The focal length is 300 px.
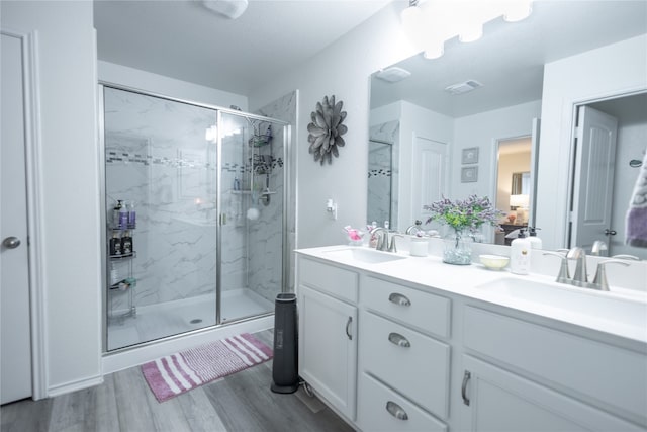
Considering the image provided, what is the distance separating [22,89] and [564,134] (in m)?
2.67

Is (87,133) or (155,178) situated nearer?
(87,133)

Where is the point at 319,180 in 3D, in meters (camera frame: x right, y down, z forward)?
(-0.03, -0.30, 2.59)

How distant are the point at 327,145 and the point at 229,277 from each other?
1.95 meters

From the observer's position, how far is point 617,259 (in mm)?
1103

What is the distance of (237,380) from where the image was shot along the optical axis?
1.96 m

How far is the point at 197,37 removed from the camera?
2.36 metres

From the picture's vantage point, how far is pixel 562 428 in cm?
81

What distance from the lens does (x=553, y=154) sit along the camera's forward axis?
1.30 metres

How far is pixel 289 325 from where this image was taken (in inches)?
74.6

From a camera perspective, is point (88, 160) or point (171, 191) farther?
point (171, 191)

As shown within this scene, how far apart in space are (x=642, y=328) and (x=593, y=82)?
2.95 ft

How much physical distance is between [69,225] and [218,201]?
3.42 ft

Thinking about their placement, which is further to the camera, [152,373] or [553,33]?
[152,373]

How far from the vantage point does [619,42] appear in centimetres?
110

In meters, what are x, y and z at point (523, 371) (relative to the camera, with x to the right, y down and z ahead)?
(0.58, 0.45, 0.88)

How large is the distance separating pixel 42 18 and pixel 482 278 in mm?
2583

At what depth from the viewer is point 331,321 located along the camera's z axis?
5.25 ft

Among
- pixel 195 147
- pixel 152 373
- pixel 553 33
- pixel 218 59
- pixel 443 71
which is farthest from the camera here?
pixel 195 147

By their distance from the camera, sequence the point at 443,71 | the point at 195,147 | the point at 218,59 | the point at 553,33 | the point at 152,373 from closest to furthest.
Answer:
the point at 553,33 → the point at 443,71 → the point at 152,373 → the point at 218,59 → the point at 195,147

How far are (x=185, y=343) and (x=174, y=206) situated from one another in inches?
56.4

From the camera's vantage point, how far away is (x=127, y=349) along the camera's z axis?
6.94 ft

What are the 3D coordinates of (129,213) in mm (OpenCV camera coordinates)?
(-1794, -19, 2811)
